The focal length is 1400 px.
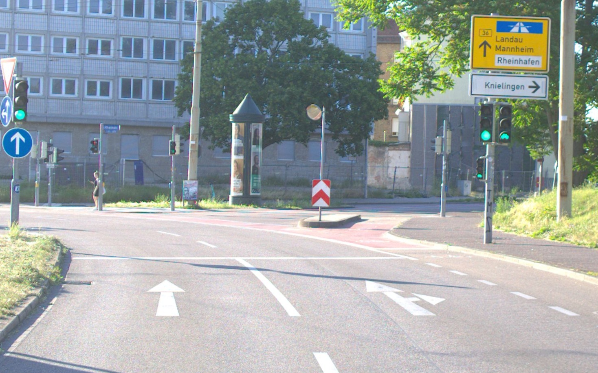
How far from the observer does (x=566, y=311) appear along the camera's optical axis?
15.8m

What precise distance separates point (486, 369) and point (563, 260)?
496 inches

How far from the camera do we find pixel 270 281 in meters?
19.6

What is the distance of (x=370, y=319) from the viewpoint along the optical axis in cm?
1480

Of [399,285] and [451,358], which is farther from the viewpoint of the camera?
[399,285]

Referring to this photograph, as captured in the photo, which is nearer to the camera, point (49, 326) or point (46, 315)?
point (49, 326)

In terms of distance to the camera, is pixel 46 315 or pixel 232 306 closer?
pixel 46 315

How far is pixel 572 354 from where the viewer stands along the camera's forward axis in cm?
1208

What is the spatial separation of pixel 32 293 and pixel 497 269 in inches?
364

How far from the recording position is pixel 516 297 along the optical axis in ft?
57.9

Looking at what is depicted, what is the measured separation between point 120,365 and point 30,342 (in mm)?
1722

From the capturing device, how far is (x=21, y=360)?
11359 mm

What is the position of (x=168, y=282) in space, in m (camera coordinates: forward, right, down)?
(19.20, -1.80, 1.31)

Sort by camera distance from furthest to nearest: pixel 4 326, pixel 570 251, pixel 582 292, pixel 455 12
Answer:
pixel 455 12, pixel 570 251, pixel 582 292, pixel 4 326

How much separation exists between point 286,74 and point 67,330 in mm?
65636

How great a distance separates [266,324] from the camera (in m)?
14.2

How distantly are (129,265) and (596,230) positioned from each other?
38.7 feet

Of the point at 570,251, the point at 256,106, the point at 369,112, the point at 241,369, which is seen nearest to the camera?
the point at 241,369

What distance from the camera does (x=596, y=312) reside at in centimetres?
1581

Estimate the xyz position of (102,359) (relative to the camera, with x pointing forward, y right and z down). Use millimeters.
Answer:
(11563, -1623, 1426)

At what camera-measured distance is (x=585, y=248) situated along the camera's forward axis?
2777cm

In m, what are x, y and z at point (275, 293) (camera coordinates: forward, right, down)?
(17.87, -0.30, 1.36)

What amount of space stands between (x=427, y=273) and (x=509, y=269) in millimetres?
1676
